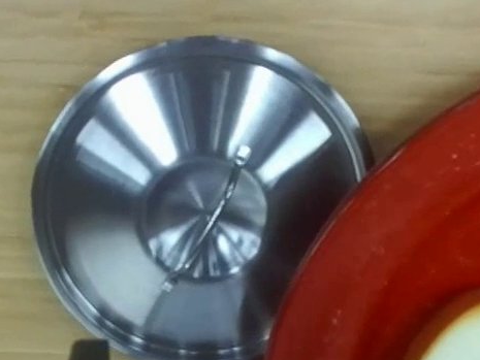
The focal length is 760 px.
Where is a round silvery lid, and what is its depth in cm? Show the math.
Position in the image: (204, 160)
Edge pixels: (55, 120), (302, 256)
Apparent size = sqrt((302 - 55)^2 + (256 - 120)^2) = 282 px
True size ≈ 10.0 cm
Depth = focal length * true size / apparent size = 760 * 10.0 / 282 = 27.0 cm
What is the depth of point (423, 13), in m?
0.25
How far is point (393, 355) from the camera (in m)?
0.29
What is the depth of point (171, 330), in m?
0.29
